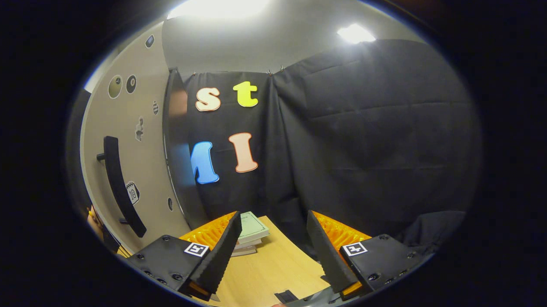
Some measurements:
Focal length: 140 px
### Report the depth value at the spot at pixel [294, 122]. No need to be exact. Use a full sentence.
The spot at pixel [294, 122] lies at roughly 898 mm from the camera.

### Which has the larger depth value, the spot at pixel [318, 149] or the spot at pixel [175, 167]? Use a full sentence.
Seen from the camera, of the spot at pixel [318, 149] and the spot at pixel [175, 167] the further one is the spot at pixel [318, 149].

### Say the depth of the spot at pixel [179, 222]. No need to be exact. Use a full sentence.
The spot at pixel [179, 222] has a depth from the camera of 297 mm.

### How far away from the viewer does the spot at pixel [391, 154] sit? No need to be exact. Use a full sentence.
The distance between the camera and the spot at pixel [391, 154] comes out to 477 mm.

